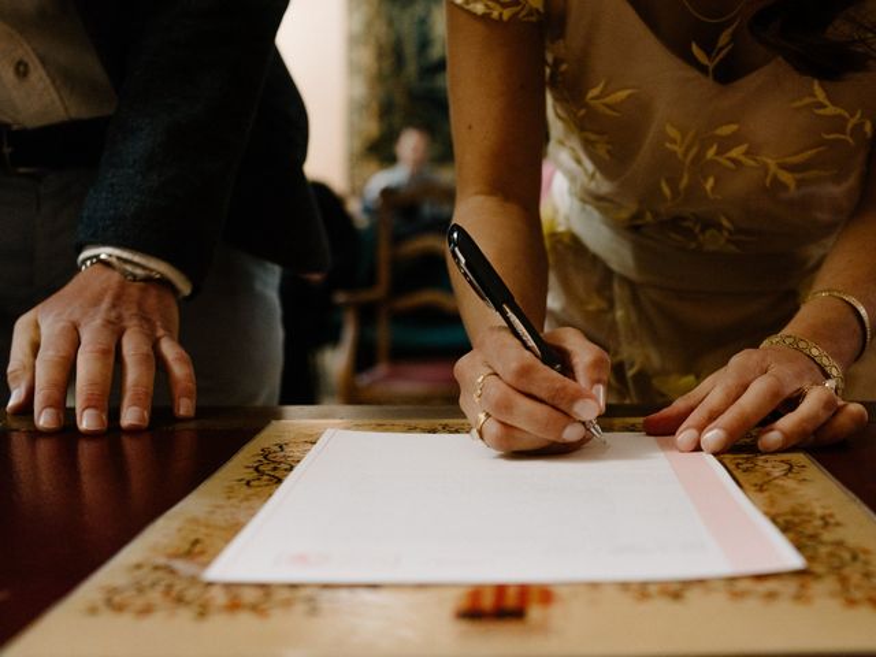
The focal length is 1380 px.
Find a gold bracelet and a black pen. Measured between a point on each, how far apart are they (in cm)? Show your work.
Gold bracelet: at (812, 355), depth: about 72.7 cm
Black pen: at (503, 303), depth: about 70.4 cm
Difference in the image plane: about 16.6 cm
Depth difference = 72.7 - 70.4 = 2.3 cm
Total distance = sqrt(difference in the image plane^2 + depth difference^2) = sqrt(16.6^2 + 2.3^2) = 16.8 cm
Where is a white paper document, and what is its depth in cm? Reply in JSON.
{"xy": [500, 516], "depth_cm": 57.8}
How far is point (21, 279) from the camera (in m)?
0.931
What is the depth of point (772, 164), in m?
0.866
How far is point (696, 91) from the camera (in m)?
0.843
